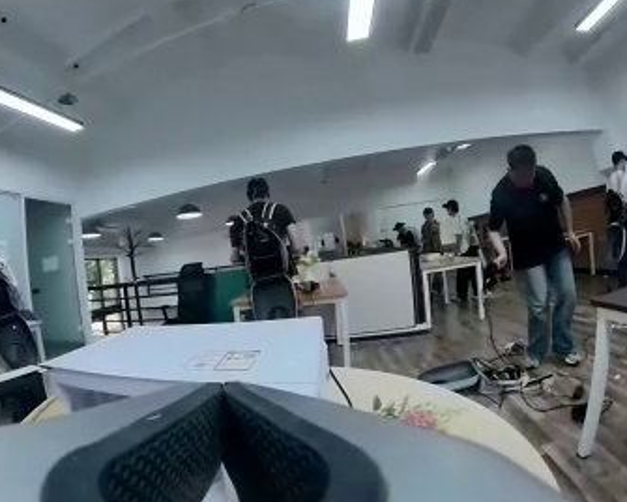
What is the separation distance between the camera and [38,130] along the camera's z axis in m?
2.734

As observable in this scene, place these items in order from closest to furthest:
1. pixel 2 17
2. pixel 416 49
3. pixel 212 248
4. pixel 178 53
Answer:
pixel 2 17, pixel 178 53, pixel 416 49, pixel 212 248

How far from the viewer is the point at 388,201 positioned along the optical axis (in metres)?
6.261

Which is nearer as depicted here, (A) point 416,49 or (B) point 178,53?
(B) point 178,53

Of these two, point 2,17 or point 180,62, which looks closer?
point 2,17

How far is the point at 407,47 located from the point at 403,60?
234 millimetres

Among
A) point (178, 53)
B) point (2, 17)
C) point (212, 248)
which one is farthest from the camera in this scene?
point (212, 248)

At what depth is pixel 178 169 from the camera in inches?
137.52

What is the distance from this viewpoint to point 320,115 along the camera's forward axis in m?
3.482

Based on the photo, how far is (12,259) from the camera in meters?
2.293

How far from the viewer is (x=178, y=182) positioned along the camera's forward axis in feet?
11.438

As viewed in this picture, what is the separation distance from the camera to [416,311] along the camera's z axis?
3.522 meters

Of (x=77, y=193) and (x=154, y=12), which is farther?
(x=77, y=193)

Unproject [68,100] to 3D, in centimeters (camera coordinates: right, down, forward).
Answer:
(-224.3, -149.8, 181.7)

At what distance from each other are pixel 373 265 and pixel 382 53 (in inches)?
109.90

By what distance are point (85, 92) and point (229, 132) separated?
7.197 feet

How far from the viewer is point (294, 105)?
11.409 feet

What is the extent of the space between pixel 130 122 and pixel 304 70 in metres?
2.750

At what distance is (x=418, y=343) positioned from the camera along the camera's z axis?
3.290m

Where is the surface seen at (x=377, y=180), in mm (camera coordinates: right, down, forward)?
(1405, -1490, 6213)

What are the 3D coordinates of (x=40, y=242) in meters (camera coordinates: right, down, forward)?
(-4.385, -0.112, 3.203)

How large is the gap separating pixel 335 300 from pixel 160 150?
3203mm

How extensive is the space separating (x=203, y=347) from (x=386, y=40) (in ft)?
14.600
